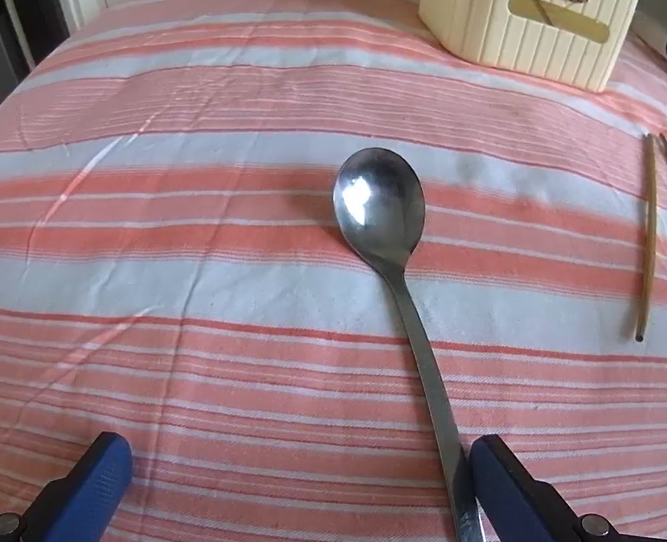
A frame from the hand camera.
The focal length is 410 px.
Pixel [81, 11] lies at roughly 0.516 m from the camera.
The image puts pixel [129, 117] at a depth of 0.201 m.
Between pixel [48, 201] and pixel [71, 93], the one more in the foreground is pixel [48, 201].
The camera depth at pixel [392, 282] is 0.141 m.
